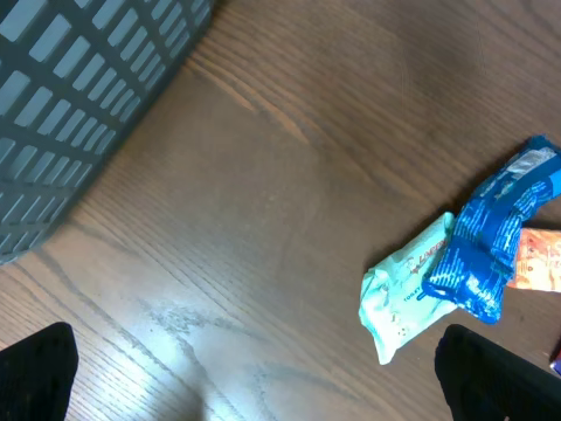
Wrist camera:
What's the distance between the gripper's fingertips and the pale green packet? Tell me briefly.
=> The gap from the gripper tips to the pale green packet is around 0.267 m.
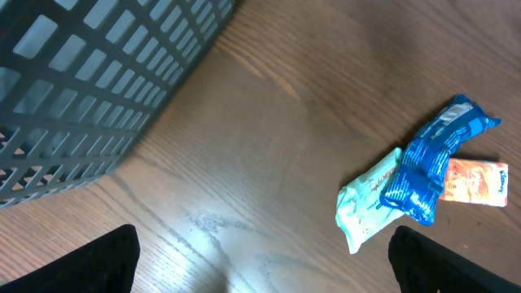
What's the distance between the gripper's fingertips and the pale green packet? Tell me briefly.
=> The gap from the gripper tips to the pale green packet is around 0.267 m.
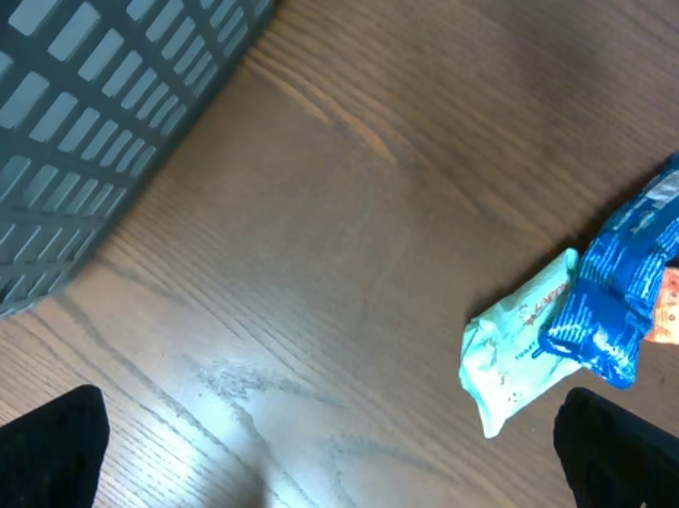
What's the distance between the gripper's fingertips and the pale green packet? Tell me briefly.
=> The gap from the gripper tips to the pale green packet is around 0.267 m.
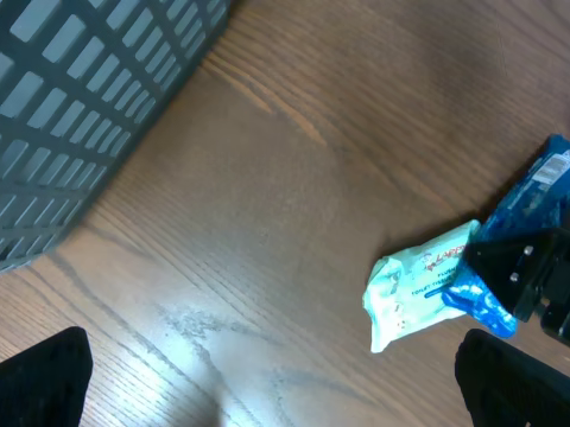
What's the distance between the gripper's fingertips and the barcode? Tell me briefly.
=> The gap from the gripper tips to the barcode is around 0.347 m.
